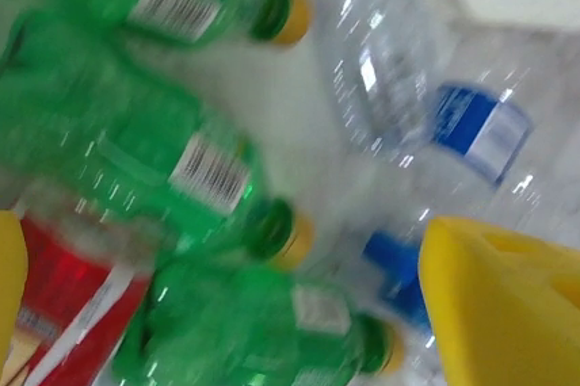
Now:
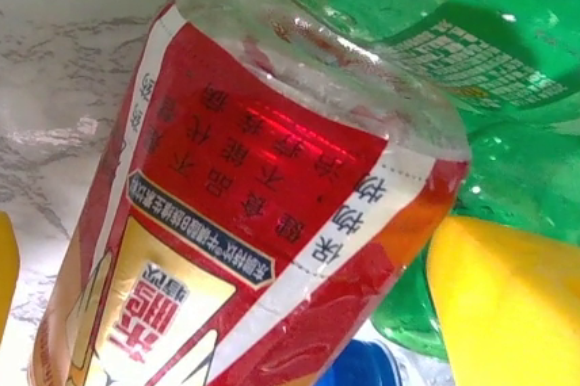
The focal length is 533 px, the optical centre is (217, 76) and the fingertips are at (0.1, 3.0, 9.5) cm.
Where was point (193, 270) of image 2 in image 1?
[20, 334]
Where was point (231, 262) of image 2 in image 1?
[39, 329]
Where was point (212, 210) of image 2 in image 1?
[31, 304]
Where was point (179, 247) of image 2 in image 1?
[16, 322]
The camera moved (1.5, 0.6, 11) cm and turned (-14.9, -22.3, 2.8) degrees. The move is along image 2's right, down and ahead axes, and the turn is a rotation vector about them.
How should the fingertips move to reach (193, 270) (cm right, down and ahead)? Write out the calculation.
In image 1: (20, 334)
Lens distortion: small
Corrected for the turn = (20, 334) rotated by (14.9, 22.3, -2.8) degrees = (251, 172)
Shift in y = 172 - 270 = -98 px
Pixels from centre = 172 - 76 = 96 px
Depth = (focal length * move down - pixels from centre * move ahead) / shift = (533 * 0.6 - 96 * 11) / (-98) = (319.8 - 1056) / (-98) = -736.2 / (-98) = 7.5 cm
Right of the camera = (x - centre x) * depth / focal length = (193 - 217) * 7.5 / 533 = -0.3 cm
Down from the camera = (y - centre y) * depth / focal length = (270 - 76) * 7.5 / 533 = 2.7 cm
From the fingertips = (right, down, depth) - fingertips = (-0.3, 2.7, 7.5) - (0.1, 3.0, 9.5) = (-0.4, -0.3, -2.0) cm
Between the fingers? maybe
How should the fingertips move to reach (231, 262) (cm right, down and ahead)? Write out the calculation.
In image 1: (39, 329)
Lens distortion: small
Corrected for the turn = (39, 329) rotated by (14.9, 22.3, -2.8) degrees = (267, 169)
Shift in y = 169 - 262 = -93 px
Pixels from centre = 169 - 76 = 93 px
Depth = (focal length * move down - pixels from centre * move ahead) / shift = (533 * 0.6 - 93 * 11) / (-93) = (319.8 - 1023) / (-93) = -703.2 / (-93) = 7.6 cm
Right of the camera = (x - centre x) * depth / focal length = (231 - 217) * 7.6 / 533 = 0.2 cm
Down from the camera = (y - centre y) * depth / focal length = (262 - 76) * 7.6 / 533 = 2.7 cm
From the fingertips = (right, down, depth) - fingertips = (0.2, 2.7, 7.6) - (0.1, 3.0, 9.5) = (0.1, -0.3, -1.9) cm
Between the fingers? maybe
